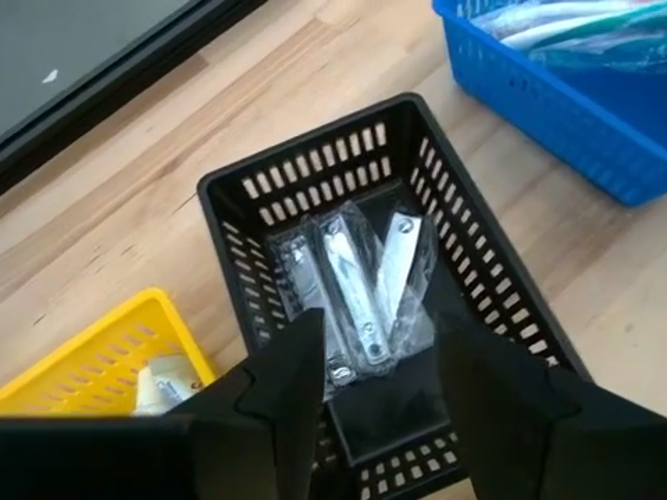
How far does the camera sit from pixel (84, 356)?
186 mm.
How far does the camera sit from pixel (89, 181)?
280 mm.
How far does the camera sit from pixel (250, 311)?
184 mm.
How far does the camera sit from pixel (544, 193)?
238 mm.
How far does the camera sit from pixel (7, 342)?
249 mm.
